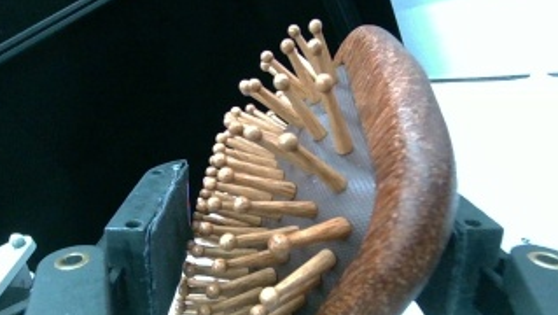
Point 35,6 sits 40.5 in from the camera.
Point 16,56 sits 40.3 in from the camera.
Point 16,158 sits 42.6 in from the camera.
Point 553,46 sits 51.8 in from the camera.
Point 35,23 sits 40.7 in from the camera.
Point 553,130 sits 14.5 in from the camera.
